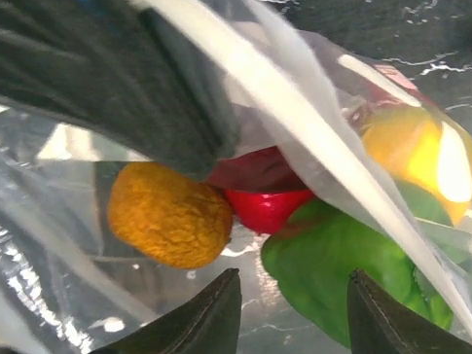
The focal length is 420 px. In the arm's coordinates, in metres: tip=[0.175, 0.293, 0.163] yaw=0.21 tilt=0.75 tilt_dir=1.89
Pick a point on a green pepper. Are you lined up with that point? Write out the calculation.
Green pepper: at (324, 245)
Where the gripper would land if lowered vertically: (301, 252)
Offset right in the image ≈ 0.010 m
Offset up in the image ≈ 0.005 m
Image right, in the arm's axes = (cos(yaw), sin(yaw)) = (cos(0.21), sin(0.21)) = (0.978, 0.208)
Image up, in the arm's axes = (-sin(yaw), cos(yaw)) = (-0.208, 0.978)
Move = offset right × image right + offset up × image up = 0.010 × (0.978, 0.208) + 0.005 × (-0.208, 0.978) = (0.009, 0.007) m
Target = tip + move = (0.175, 0.293) + (0.009, 0.007) = (0.184, 0.300) m
Length of the move = √(0.009² + 0.007²) = 0.011 m
Lined up (within 0.02 m)? 0.011 < 0.02, so yes
